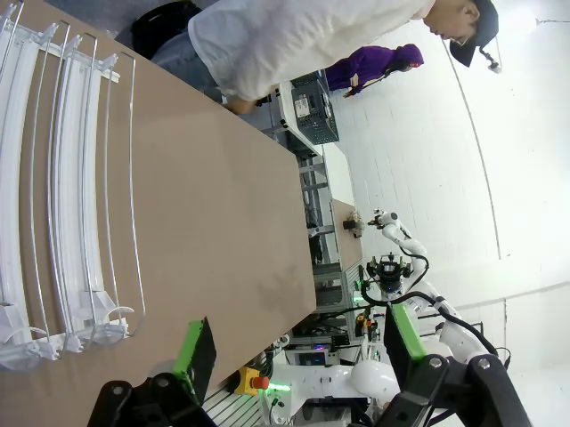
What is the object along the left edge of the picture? A white rack with metal wires
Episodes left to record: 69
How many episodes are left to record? 69 episodes
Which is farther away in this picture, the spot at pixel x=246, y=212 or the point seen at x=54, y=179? spot at pixel x=246, y=212
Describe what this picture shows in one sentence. A sideways view from a robot's gripper shows a brown work surface with a white wire rack on it, people standing nearby, and white robot arms in a white-walled room.
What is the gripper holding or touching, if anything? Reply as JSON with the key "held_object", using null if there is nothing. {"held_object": null}
